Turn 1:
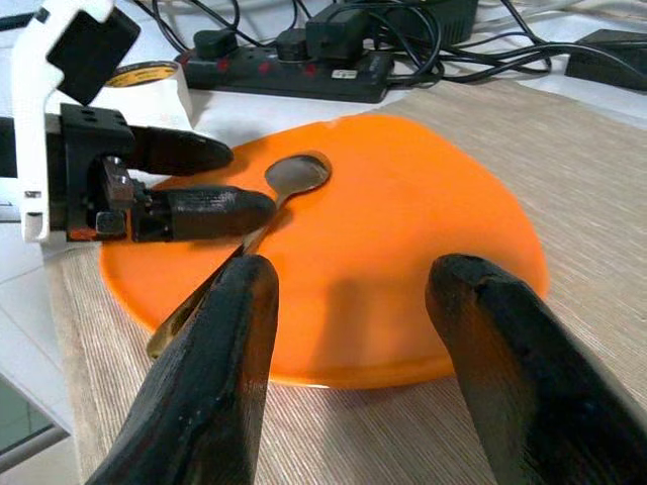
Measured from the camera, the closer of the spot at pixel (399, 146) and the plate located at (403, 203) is the plate located at (403, 203).
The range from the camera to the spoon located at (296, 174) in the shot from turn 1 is 0.274 metres.
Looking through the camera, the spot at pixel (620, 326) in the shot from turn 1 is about 0.172 metres away.
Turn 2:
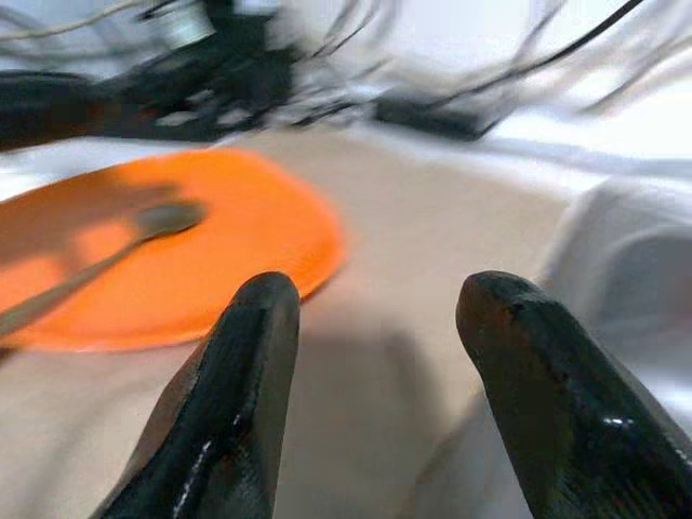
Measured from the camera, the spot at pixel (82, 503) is 0.148 metres away.
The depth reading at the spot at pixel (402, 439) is 0.173 metres.
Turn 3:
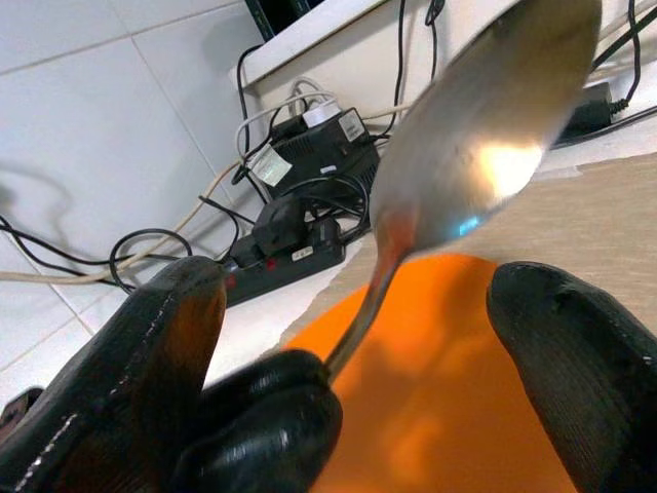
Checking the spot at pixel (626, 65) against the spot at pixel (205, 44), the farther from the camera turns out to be the spot at pixel (205, 44).
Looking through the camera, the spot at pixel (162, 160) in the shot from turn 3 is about 0.615 metres away.
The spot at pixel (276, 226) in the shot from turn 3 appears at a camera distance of 0.399 metres.
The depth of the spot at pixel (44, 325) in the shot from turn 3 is 0.508 metres.
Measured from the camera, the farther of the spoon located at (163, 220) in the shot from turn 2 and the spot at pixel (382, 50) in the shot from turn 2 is the spot at pixel (382, 50) in the shot from turn 2.
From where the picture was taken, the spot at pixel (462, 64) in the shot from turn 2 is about 0.507 metres away.
